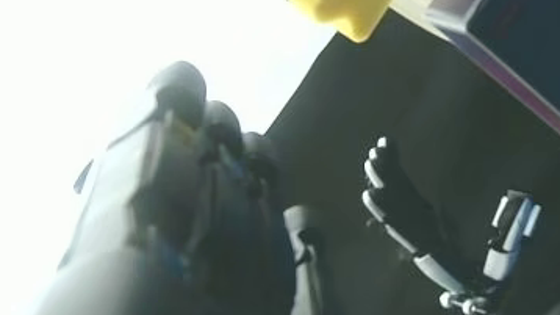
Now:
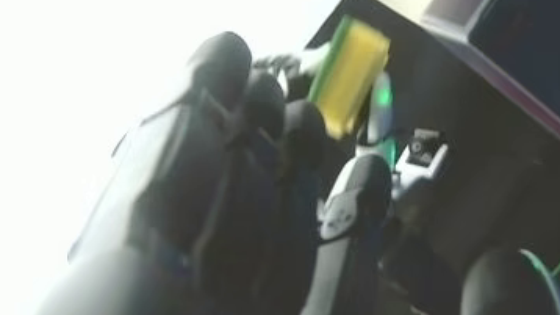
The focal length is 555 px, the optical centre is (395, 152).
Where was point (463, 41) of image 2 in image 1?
[462, 30]
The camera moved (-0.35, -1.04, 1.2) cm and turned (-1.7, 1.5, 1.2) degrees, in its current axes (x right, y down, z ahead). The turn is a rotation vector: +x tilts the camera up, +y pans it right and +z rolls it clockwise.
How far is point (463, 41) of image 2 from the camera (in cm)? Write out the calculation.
Same point in image 1: (462, 30)
Lens distortion: small
Corrected for the turn = (462, 30) rotated by (1.7, -1.5, -1.2) degrees = (445, 12)
Shift in y = 12 - 41 = -29 px
Pixels from centre = 12 - 152 = -140 px
Depth = (focal length * move down - pixels from centre * move ahead) / shift = (555 * (-1.04) - (-140) * 1.2) / (-29) = (-577.2 - (-168)) / (-29) = -409.2 / (-29) = 14.1 cm
